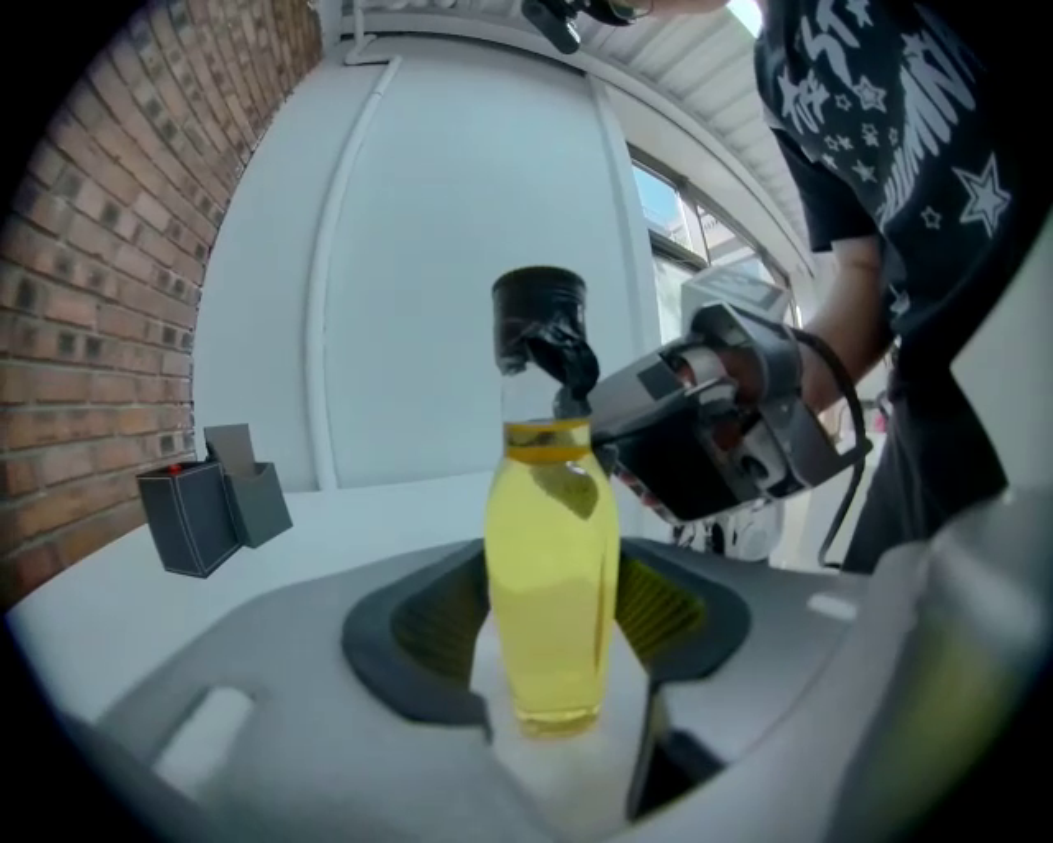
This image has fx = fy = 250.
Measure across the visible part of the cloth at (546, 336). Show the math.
Physical size ≈ 3.5 cm
Edges: (494, 338), (586, 335)
Apparent size = √((586 - 494)² + (338 - 335)²) = 92 px
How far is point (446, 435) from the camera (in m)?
0.55
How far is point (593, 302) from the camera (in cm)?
66.9
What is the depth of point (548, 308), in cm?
8.5
